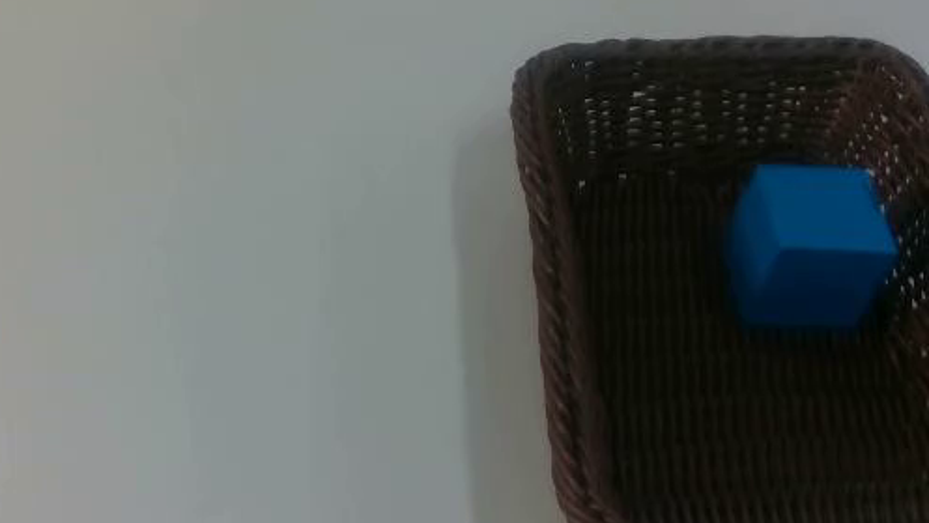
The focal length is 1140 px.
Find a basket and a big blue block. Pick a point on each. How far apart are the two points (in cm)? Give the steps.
Basket: at (731, 460), depth ~ 47.0 cm
Big blue block: at (810, 249), depth ~ 47.0 cm
Gap across the image ~ 9.2 cm
Depth gap = 47.0 - 47.0 = 0.0 cm
Distance = sqrt(gap across the image**2 + depth gap**2) = sqrt(9.2**2 + 0.0**2) = 9.2 cm
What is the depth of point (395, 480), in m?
0.478
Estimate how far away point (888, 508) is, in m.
0.454
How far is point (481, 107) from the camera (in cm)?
64.1
